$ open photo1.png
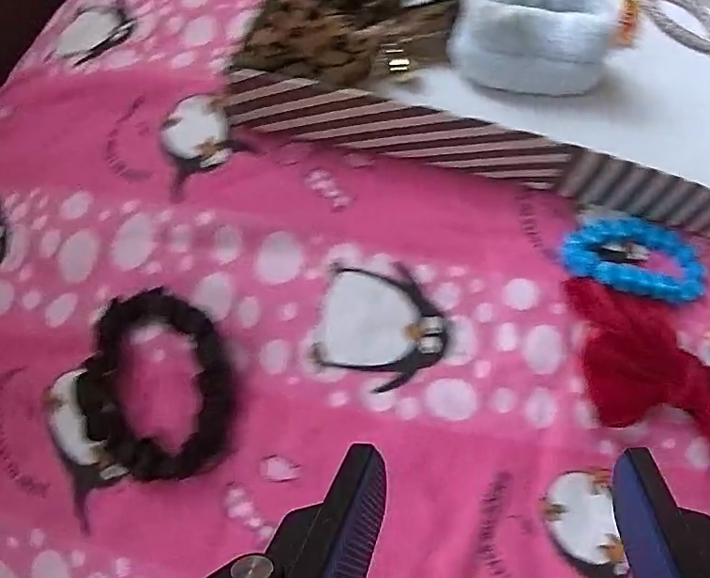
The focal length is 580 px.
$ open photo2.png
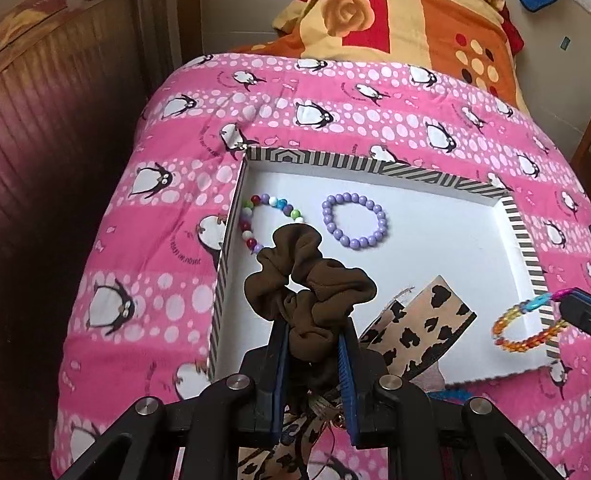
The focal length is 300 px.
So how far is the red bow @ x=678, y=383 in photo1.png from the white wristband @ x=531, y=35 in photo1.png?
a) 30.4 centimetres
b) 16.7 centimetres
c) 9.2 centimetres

b)

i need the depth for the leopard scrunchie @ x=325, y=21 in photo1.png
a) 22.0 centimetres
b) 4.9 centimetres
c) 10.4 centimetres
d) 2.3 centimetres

a)

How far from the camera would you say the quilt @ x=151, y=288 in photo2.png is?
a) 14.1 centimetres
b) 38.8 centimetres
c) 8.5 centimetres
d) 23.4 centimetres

d)

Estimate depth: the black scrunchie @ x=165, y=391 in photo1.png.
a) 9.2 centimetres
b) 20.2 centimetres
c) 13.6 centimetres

b)

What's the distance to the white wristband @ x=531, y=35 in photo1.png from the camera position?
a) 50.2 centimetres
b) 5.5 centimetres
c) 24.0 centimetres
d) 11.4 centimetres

c)

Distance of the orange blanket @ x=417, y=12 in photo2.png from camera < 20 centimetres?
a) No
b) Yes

a)

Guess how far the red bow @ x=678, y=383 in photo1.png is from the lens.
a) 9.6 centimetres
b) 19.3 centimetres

b)

